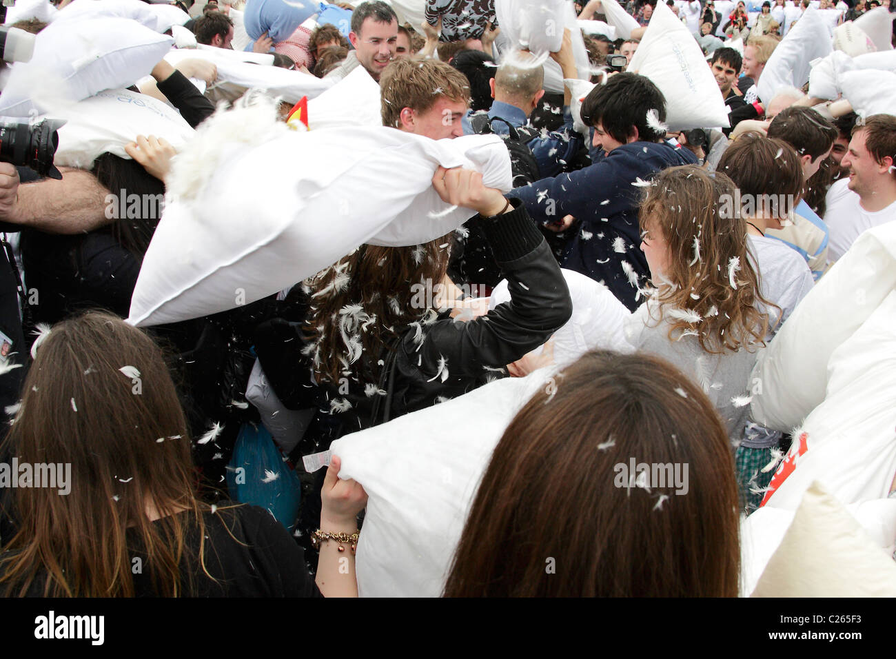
Prompt: Please give distance of the man with dark hair @ 609,184 from the woman with curly brown hair @ 701,289. Round it. Tell me briefly.
Response: About 0.7 m, straight-line.

Prompt: Tell me the distance from the viewpoint to the man with dark hair @ 609,184. Round it. Tell me briefly.
Response: Somewhere near 2.8 m.

Prompt: Depth estimate for the woman with curly brown hair @ 701,289, please. Round it. Tell me briefly.
Response: 2.1 m from the camera.

Prompt: In three-dimensional space, how far apart are the spot at 143,165 and the spot at 273,174? Round it. Tell me briefly.
Response: Approximately 0.6 m.

Prompt: Which one is closer up, the spot at 273,174 or the spot at 143,165? Tell me briefly.
Response: The spot at 273,174, it seems.

Prompt: Find out if the spot at 376,200 is farther than 0.7 m from the camera
Response: Yep.

Prompt: Find the distance between the spot at 473,360 and the camera. Round it. Tell me briefly.
Response: Looks like 1.9 m.

